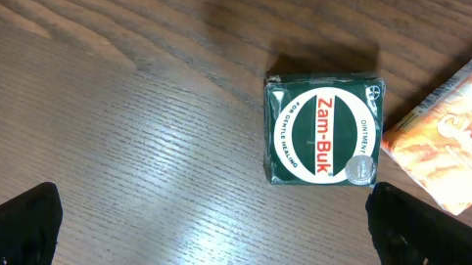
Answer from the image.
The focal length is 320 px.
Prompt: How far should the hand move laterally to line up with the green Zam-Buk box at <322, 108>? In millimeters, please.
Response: right by 61 mm

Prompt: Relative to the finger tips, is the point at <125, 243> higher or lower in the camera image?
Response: lower

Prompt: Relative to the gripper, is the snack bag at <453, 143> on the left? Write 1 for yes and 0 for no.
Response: 0

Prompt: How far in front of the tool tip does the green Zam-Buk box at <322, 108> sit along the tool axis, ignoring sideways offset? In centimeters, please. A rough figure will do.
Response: approximately 8 cm

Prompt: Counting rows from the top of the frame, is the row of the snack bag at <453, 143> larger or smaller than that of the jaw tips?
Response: smaller

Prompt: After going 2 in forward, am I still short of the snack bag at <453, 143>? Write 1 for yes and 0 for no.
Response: 1

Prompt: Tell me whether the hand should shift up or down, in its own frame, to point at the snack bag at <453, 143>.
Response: down

